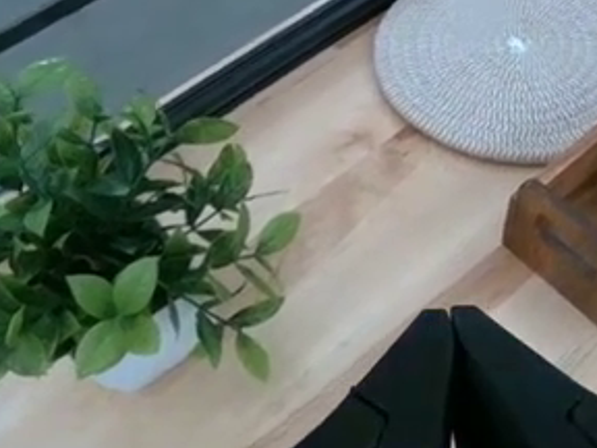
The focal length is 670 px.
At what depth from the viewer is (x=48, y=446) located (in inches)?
14.41

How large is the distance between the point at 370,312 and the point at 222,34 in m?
1.508

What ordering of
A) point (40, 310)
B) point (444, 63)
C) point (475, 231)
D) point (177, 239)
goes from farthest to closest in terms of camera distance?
1. point (444, 63)
2. point (475, 231)
3. point (177, 239)
4. point (40, 310)

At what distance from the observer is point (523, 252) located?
14.56 inches

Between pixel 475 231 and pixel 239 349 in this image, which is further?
pixel 475 231

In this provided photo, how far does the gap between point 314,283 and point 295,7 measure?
1519 mm

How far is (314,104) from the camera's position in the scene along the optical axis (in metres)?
0.466

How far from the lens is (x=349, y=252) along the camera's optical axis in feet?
1.311

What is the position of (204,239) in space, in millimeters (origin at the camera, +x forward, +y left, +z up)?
(330, 44, -7)

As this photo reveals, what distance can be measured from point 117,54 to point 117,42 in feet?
0.151

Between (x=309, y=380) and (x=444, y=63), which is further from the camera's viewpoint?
(x=444, y=63)

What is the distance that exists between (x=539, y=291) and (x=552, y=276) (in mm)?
12

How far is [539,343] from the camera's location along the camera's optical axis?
0.350 metres

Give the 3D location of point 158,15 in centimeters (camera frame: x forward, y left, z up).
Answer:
(184.2, 36.2, 55.1)

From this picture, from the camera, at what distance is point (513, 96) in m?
0.436

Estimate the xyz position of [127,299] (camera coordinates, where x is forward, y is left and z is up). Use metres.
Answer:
(0.267, 0.064, -0.029)

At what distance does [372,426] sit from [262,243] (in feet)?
0.814

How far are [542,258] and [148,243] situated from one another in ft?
0.672

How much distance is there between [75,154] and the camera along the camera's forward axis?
0.937 feet

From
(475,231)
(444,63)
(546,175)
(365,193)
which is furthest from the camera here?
(444,63)

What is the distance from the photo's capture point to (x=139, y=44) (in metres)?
1.790

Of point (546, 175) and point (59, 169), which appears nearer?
point (59, 169)

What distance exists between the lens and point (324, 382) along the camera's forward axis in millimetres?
359
